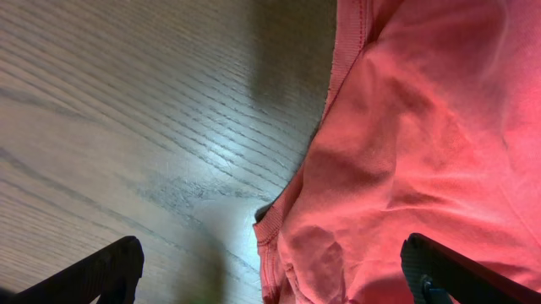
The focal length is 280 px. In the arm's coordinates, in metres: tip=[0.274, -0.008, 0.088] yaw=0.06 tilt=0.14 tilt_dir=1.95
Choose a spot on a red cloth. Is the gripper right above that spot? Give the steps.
Red cloth: pixel (421, 165)
Going straight down, the gripper lands at: (277, 154)
Error right in the picture: about 0.090 m
Error up in the picture: about 0.002 m
Picture right, in the arm's axes = (cos(yaw), sin(yaw)) = (cos(0.06), sin(0.06)) = (0.998, 0.060)
Picture up, in the arm's axes = (-sin(yaw), cos(yaw)) = (-0.060, 0.998)
Move = error right * picture right + error up * picture up = 0.090 * (0.998, 0.060) + 0.002 * (-0.060, 0.998) = (0.090, 0.007) m
Goal = tip + move = (0.274, -0.008) + (0.090, 0.007) = (0.364, -0.001) m
Length of the move = sqrt(0.090^2 + 0.007^2) = 0.090 m
Lined up (within 0.02 m)? 0.090 >= 0.02, so no
